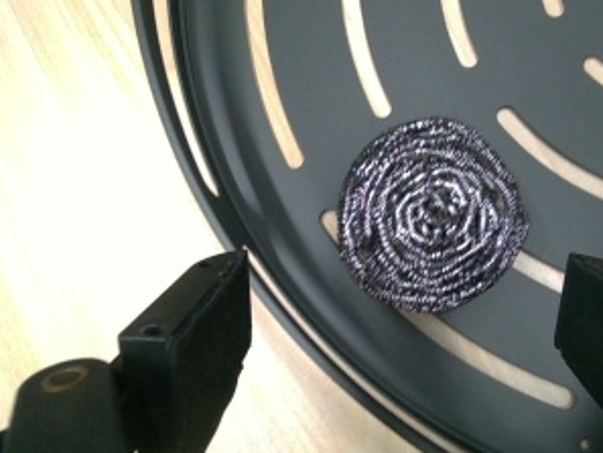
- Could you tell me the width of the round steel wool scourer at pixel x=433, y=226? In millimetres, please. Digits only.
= 58
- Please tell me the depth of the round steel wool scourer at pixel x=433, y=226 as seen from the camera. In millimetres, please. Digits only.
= 132
